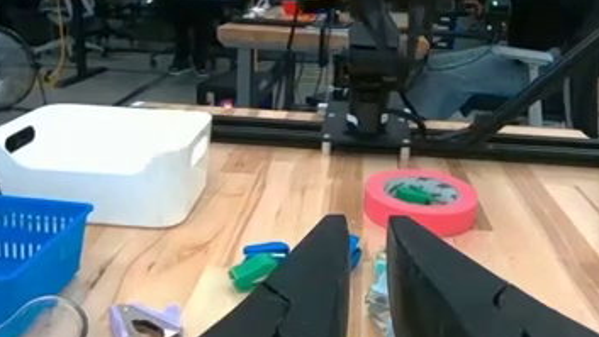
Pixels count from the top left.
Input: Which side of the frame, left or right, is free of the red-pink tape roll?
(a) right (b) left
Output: (b) left
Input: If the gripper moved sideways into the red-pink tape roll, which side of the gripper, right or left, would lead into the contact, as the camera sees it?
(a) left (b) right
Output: (b) right
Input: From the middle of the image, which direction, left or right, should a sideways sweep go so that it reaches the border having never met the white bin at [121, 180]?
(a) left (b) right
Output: (b) right
